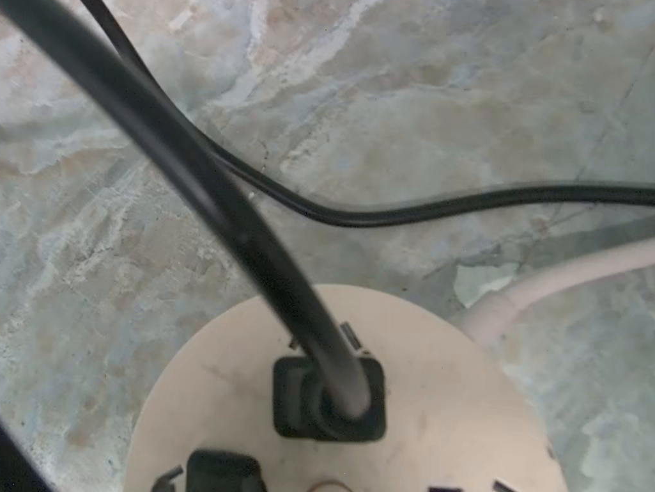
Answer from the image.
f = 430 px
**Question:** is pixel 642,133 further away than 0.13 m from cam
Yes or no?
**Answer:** Yes.

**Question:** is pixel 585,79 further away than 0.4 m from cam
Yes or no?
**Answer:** No.

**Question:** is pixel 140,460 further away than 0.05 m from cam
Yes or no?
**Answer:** Yes.

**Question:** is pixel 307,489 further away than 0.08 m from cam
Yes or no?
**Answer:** Yes.

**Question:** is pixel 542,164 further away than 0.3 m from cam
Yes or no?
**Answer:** No.

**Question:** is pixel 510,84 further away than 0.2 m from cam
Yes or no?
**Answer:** No.

